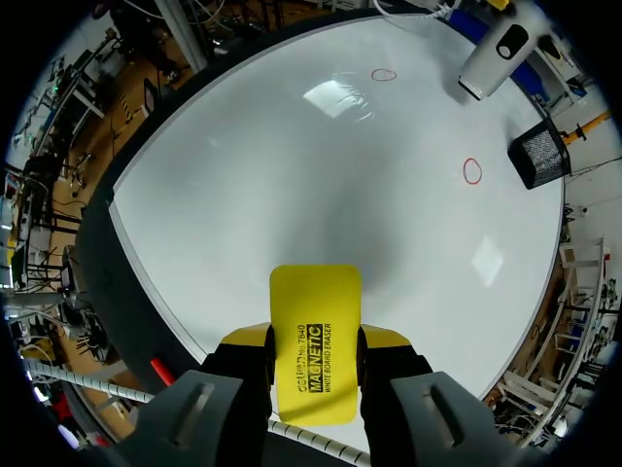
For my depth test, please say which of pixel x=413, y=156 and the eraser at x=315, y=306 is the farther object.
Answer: pixel x=413, y=156
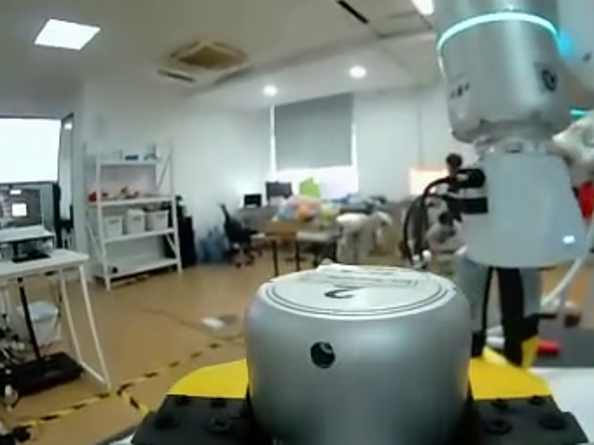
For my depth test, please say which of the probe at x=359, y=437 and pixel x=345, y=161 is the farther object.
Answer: pixel x=345, y=161
